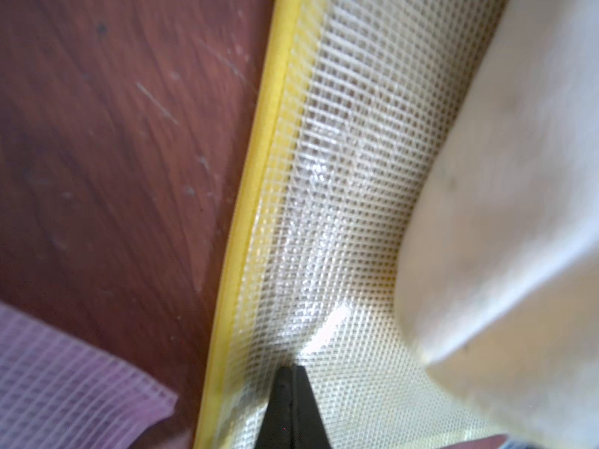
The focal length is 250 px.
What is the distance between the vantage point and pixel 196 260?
0.070m

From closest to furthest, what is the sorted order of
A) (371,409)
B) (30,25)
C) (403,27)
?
(30,25) < (403,27) < (371,409)

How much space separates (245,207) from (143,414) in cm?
6.8

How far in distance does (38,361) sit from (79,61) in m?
0.067

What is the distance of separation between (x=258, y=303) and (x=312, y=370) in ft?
0.131

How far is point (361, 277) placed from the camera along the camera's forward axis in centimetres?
9.5

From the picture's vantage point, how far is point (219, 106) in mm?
62

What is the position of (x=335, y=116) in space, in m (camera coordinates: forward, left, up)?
(0.071, -0.010, 0.028)

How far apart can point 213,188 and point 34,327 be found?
0.172 feet

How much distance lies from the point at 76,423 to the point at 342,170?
102 mm

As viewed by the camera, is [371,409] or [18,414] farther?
[371,409]

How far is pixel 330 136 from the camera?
0.073 metres

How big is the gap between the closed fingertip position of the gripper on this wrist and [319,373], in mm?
12

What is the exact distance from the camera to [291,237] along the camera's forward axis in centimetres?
7.9

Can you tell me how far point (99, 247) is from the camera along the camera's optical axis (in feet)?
0.197

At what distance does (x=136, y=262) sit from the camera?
0.211ft

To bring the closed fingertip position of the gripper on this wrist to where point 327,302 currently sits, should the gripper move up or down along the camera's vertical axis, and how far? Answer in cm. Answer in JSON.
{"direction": "up", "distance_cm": 2.5}

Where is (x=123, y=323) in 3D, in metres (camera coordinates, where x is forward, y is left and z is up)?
(0.067, 0.048, -0.025)

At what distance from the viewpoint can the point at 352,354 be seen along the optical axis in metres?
0.105

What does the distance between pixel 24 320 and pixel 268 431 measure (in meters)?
0.064

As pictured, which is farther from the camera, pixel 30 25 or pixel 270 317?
pixel 270 317

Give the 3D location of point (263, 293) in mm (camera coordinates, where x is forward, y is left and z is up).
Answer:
(80, 12, -21)

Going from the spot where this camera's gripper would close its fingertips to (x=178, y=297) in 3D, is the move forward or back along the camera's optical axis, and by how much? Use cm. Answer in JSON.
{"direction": "back", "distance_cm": 2.4}

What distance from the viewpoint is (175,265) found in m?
0.069

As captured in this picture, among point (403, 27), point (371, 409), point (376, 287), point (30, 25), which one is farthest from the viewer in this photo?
point (371, 409)

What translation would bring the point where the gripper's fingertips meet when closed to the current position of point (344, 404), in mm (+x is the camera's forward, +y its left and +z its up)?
(18, -22, -24)

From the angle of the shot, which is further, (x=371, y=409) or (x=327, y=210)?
(x=371, y=409)
